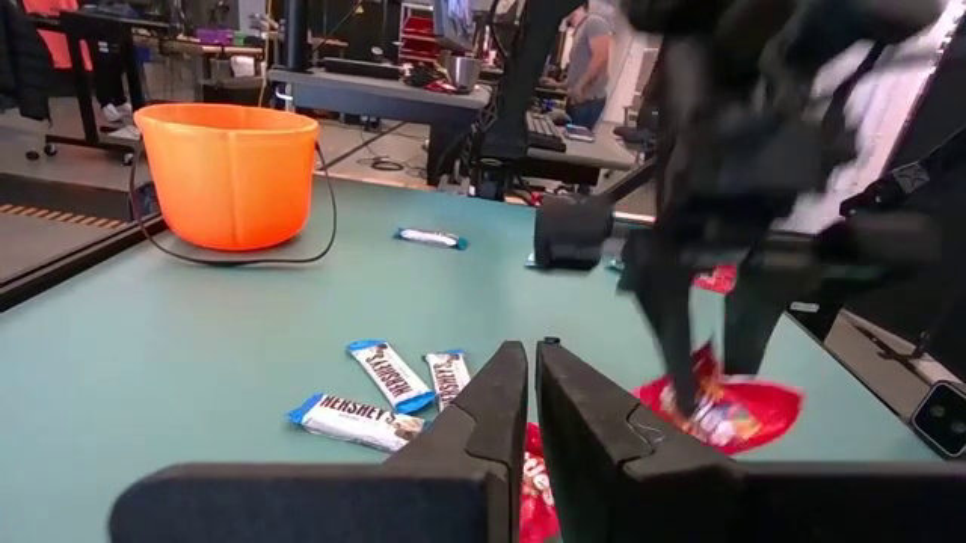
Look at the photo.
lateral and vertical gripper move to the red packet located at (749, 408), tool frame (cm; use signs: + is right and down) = (10.9, 7.7)
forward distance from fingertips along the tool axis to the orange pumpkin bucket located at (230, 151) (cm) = 36.8
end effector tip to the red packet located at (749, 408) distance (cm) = 16.2
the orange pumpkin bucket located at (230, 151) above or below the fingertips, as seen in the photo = above
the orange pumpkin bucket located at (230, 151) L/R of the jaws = left
